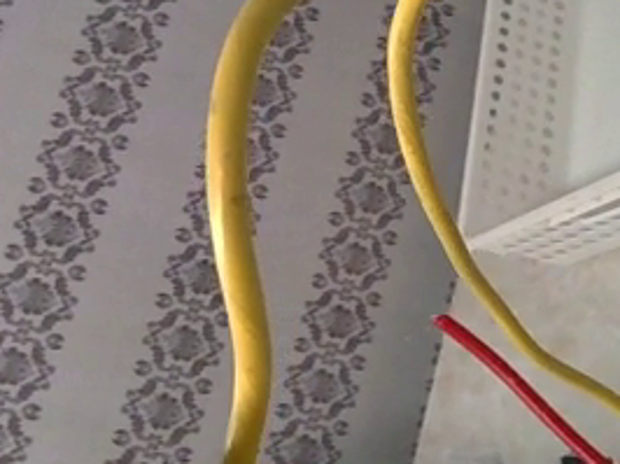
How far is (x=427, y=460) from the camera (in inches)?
30.25

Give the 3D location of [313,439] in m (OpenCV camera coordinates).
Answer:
(0.001, 0.182, 0.828)

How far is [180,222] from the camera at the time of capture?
0.80 meters

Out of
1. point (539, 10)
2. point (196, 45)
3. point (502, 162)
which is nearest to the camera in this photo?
point (502, 162)

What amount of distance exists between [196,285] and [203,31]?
0.23 meters

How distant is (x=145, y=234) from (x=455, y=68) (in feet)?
1.15

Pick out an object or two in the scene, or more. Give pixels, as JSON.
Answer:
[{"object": "thin yellow wire", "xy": [231, 236]}]

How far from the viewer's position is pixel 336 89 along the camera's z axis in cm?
86.7

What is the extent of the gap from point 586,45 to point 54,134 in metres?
0.44

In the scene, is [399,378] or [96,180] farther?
[399,378]

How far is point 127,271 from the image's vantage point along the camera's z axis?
78.0cm

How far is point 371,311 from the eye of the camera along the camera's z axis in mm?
859

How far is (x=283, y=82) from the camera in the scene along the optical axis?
84.7 cm

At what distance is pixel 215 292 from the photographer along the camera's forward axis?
80.7cm

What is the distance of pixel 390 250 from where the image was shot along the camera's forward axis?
0.87 metres

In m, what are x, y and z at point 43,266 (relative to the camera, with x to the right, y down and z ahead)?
(-0.224, 0.029, 0.754)

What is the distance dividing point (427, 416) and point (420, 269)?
15.0cm

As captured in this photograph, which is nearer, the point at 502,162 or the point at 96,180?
the point at 502,162
